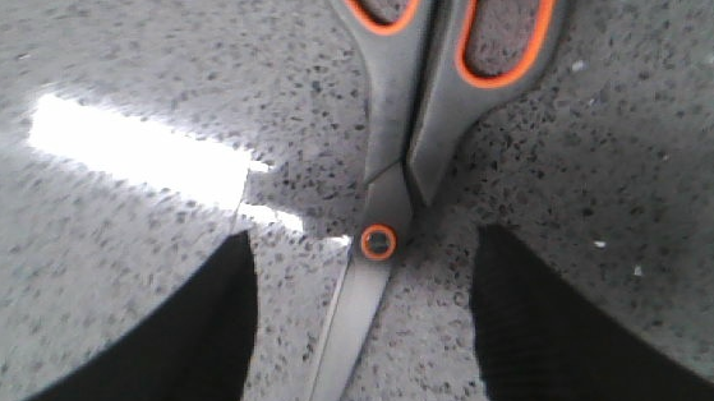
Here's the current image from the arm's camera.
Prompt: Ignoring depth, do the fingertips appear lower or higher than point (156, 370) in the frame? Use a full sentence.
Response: In the frame, the fingertips appear higher than point (156, 370).

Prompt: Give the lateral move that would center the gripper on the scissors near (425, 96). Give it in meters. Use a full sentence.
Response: The arm's lateral step to align the jaws with the scissors near (425, 96) is 0.018 meters to the right.

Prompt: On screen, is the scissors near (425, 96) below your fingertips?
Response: No.

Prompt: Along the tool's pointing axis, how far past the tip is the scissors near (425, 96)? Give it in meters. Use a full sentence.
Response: Moving straight along its axis, the tool tip reaches the level of the scissors near (425, 96) after 0.080 meters.

